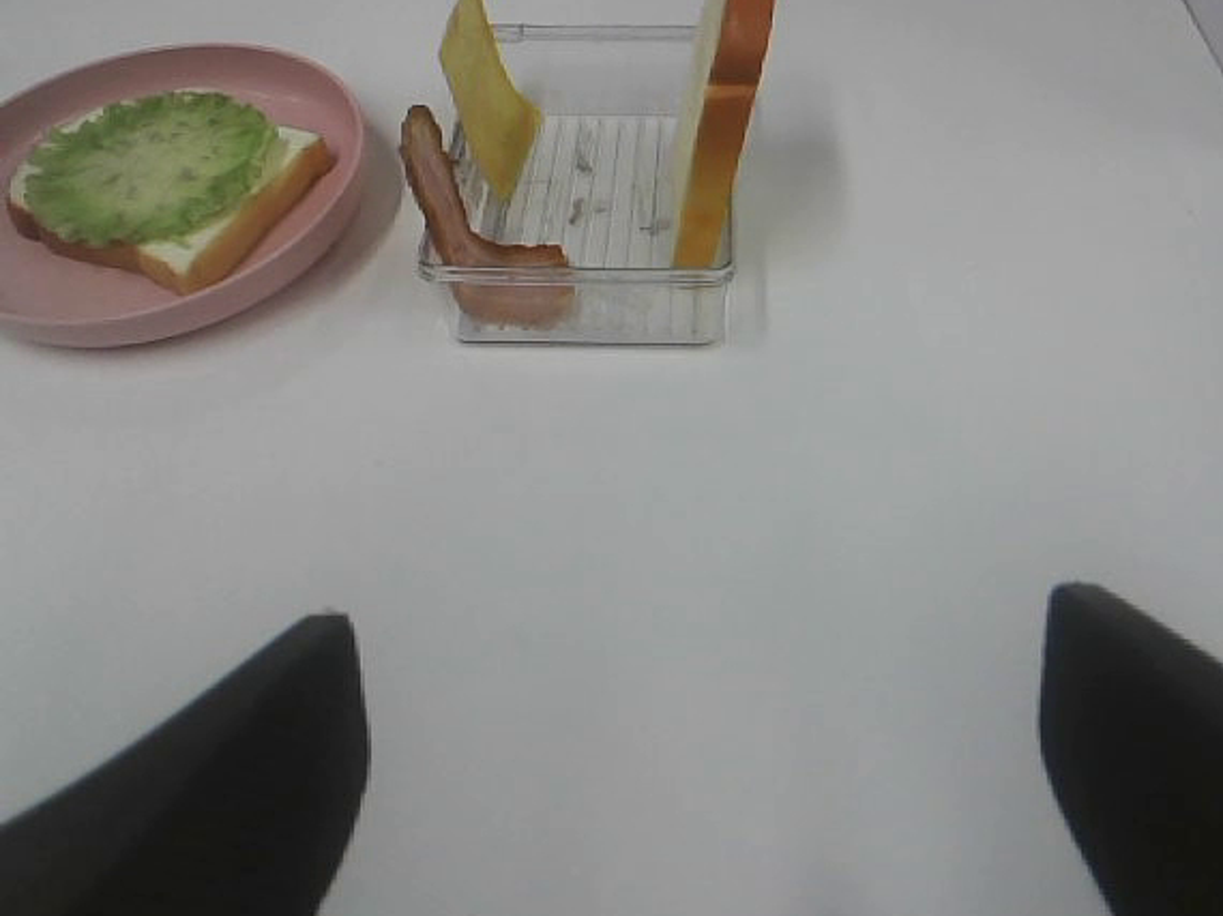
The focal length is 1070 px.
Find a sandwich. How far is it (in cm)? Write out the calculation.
Pixel: (164, 185)
Endpoints: (42, 141), (280, 219)
Apparent size = √((280 − 42)² + (219 − 141)²) = 250 px
True size ≈ 12.6 cm
Depth = focal length × true size ÷ apparent size = 1070 × 12.6 ÷ 250 = 53.9 cm
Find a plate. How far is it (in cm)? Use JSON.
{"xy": [59, 299], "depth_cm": 49.3}
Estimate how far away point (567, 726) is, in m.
0.36
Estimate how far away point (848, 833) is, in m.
0.34
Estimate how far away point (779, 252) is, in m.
0.52
